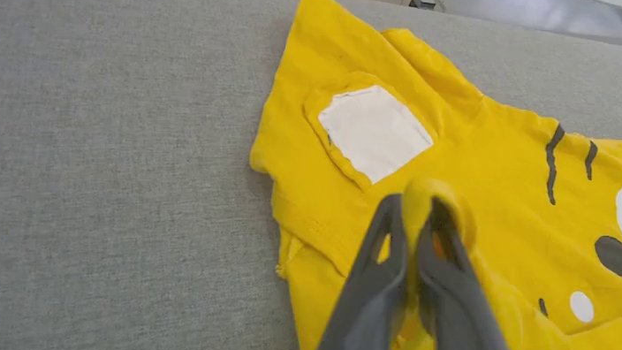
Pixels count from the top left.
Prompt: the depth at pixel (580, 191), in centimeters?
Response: Roughly 26.7 centimeters.

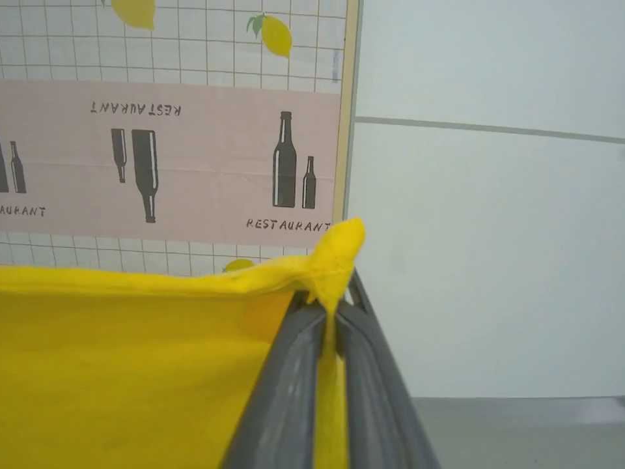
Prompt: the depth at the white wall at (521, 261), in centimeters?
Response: Roughly 86.6 centimeters.

